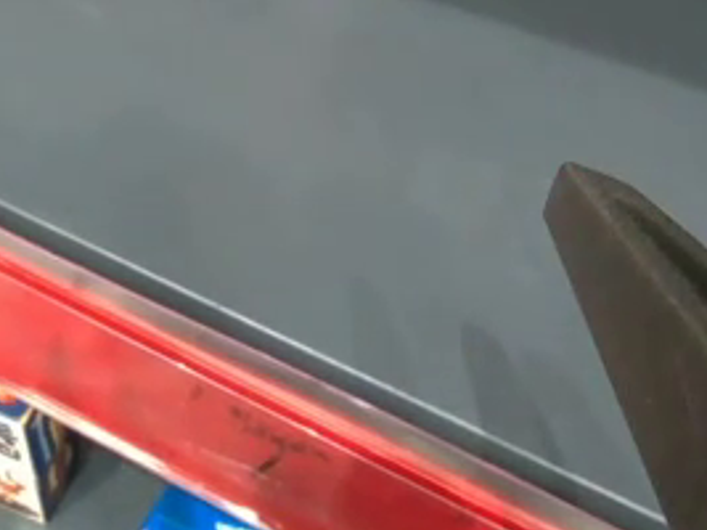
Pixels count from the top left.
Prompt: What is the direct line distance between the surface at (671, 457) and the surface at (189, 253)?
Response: 14.7 cm

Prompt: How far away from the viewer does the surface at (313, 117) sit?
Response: 26.8 cm

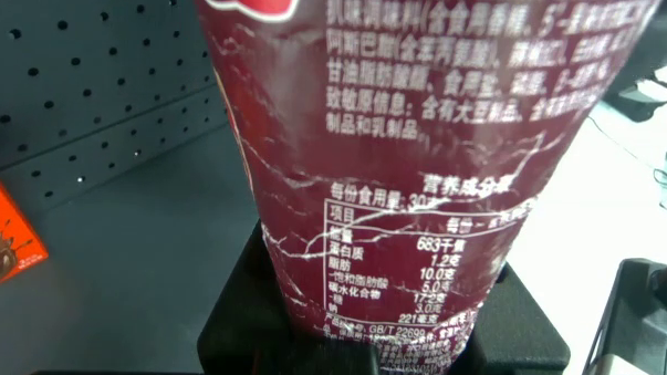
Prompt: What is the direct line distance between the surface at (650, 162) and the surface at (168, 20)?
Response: 133.6 cm

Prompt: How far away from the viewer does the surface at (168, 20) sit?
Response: 26.2 cm

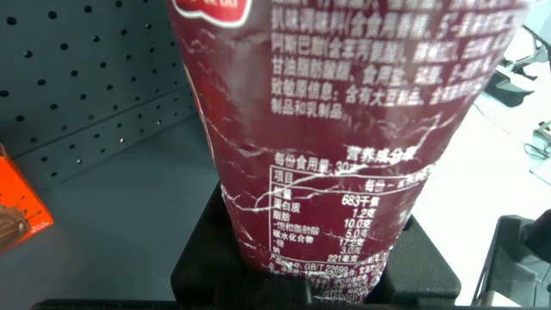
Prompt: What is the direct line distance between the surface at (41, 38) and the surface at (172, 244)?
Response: 19.0 cm

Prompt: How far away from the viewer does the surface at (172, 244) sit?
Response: 25.7 cm

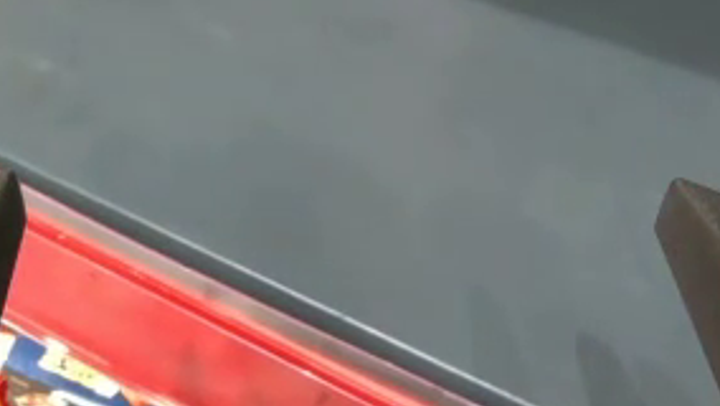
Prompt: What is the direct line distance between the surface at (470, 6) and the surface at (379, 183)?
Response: 9.4 cm

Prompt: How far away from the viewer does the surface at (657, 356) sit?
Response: 23.1 cm

